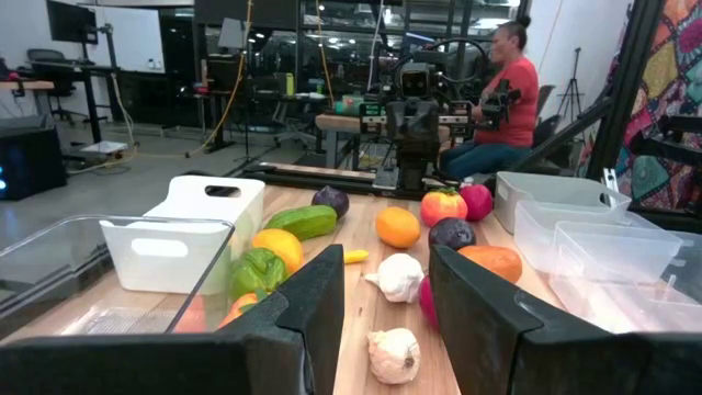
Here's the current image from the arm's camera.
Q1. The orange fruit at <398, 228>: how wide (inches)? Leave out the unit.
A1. 2.7

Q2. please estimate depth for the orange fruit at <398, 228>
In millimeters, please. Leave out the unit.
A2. 525

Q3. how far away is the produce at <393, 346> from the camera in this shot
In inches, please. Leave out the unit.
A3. 11.7

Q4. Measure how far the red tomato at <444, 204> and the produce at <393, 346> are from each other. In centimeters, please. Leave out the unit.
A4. 33.7

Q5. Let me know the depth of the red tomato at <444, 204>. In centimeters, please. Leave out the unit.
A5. 59.0

